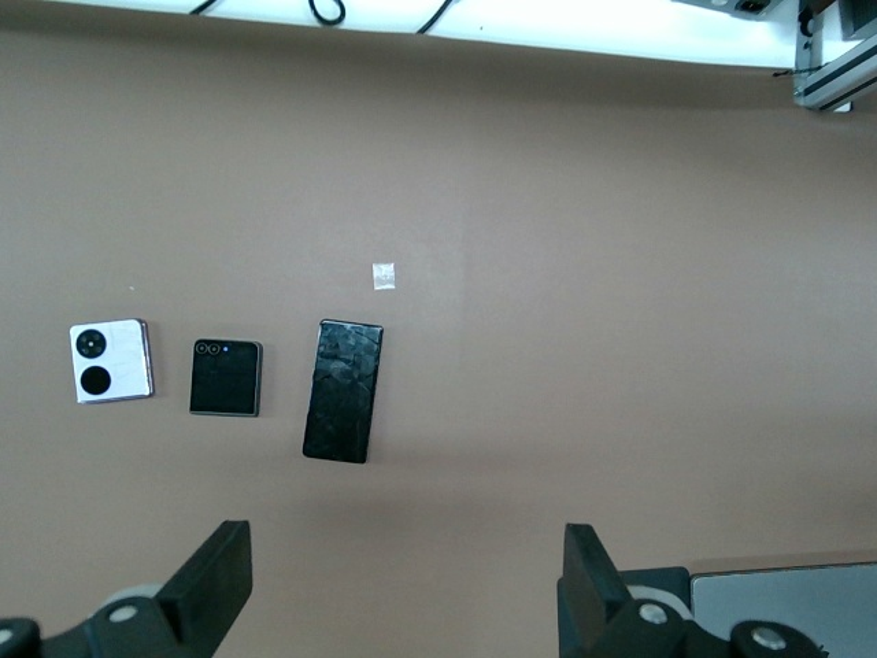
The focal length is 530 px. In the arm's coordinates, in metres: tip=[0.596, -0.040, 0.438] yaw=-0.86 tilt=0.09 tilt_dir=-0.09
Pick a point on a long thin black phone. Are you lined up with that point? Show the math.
Long thin black phone: at (348, 346)
Spot straight below the gripper: (409, 379)
Error right in the picture: about -0.068 m
Error up in the picture: about 0.040 m
Picture right, in the arm's axes = (cos(yaw), sin(yaw)) = (cos(-0.86), sin(-0.86)) = (0.652, -0.758)
Picture up, in the arm's axes = (-sin(yaw), cos(yaw)) = (0.758, 0.652)
Move = error right * picture right + error up * picture up = -0.068 * (0.652, -0.758) + 0.040 * (0.758, 0.652) = (-0.014, 0.078) m
Goal = tip + move = (0.596, -0.040) + (-0.014, 0.078) = (0.582, 0.038) m
Length of the move = sqrt((-0.014)^2 + 0.078^2) = 0.079 m
Lined up (within 0.02 m)? 0.079 >= 0.02, so no
